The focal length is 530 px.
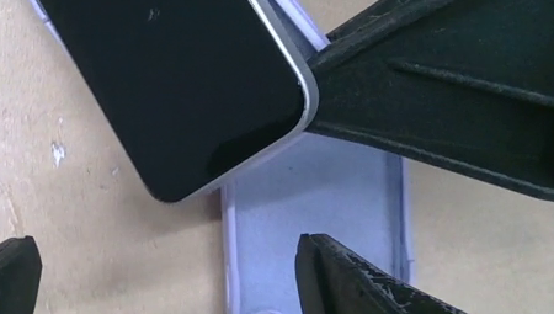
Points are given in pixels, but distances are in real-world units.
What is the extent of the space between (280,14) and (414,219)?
0.121 metres

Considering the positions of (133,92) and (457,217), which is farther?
(457,217)

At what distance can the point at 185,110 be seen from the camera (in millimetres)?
154

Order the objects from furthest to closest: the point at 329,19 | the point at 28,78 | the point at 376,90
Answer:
the point at 329,19 > the point at 28,78 > the point at 376,90

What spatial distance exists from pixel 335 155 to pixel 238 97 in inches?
3.25

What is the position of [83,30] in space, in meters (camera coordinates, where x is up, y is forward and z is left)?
(0.041, 0.162, 0.062)

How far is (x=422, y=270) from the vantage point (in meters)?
0.236

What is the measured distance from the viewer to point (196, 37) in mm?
148

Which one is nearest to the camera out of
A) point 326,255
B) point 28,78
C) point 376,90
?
point 326,255

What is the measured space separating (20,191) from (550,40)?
174 mm

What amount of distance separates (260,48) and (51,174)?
10.1 cm

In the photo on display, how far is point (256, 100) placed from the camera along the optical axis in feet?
0.480

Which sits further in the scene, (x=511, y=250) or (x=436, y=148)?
(x=511, y=250)

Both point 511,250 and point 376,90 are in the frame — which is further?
point 511,250

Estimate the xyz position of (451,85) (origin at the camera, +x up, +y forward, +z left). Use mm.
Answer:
(18, 145, -44)

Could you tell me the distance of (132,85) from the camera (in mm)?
159

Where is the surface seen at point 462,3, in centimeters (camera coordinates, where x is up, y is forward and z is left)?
(3.7, 13.6, -4.4)

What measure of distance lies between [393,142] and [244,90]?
0.043 m

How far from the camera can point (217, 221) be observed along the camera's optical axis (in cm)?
21.1

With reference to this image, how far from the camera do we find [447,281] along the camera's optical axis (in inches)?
9.44

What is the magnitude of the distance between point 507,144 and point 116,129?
113 millimetres

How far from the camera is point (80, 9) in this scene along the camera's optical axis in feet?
0.526

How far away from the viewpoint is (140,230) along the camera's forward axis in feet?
0.661
